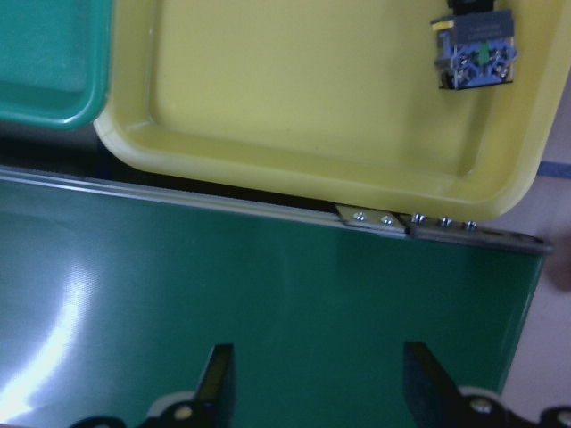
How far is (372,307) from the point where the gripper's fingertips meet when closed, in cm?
7.6

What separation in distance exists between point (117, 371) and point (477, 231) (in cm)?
21.7

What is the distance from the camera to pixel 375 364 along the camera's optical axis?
23.6 cm

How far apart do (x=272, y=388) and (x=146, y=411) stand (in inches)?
2.95

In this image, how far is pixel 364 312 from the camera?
229 mm

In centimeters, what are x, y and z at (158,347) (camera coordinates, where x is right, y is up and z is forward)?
(-7.2, -7.5, 23.2)

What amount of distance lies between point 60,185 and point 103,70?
0.062 m

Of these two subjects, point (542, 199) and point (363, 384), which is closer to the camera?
point (363, 384)

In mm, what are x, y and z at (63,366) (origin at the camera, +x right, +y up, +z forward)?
(-127, -87, 235)

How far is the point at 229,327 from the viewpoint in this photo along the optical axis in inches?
9.05

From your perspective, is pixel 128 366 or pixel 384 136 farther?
pixel 384 136

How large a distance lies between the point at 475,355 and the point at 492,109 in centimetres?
15.3

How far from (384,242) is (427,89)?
0.111m

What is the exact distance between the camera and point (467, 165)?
0.891 feet

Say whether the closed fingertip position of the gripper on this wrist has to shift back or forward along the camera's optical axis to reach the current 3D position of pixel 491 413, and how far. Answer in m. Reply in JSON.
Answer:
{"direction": "back", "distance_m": 0.056}

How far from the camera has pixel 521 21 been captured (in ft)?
0.789

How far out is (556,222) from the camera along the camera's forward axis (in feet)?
0.917

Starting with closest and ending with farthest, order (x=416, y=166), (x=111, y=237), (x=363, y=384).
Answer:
1. (x=111, y=237)
2. (x=363, y=384)
3. (x=416, y=166)

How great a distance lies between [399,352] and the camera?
235mm

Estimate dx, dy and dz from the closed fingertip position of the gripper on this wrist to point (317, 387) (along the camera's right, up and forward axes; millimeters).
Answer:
(5, -42, 79)

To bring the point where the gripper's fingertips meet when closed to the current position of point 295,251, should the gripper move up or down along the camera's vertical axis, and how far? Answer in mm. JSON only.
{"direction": "up", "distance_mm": 38}

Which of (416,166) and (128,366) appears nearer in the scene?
(128,366)

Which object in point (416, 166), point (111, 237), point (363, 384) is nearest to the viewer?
point (111, 237)

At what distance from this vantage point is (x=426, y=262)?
222 mm

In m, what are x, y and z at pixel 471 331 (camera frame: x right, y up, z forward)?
(0.103, -0.066, 0.232)

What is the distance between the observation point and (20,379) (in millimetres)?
237

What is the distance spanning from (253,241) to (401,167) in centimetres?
11.4
